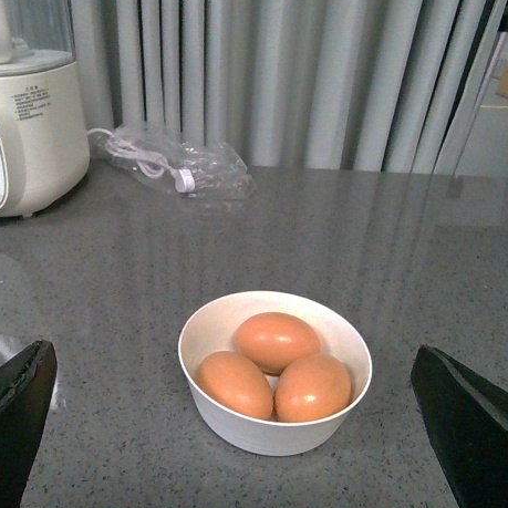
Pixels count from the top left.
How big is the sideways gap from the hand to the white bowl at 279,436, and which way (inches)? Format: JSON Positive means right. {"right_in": 1.5}
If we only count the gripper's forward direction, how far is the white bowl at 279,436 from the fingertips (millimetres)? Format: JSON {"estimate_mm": 81}
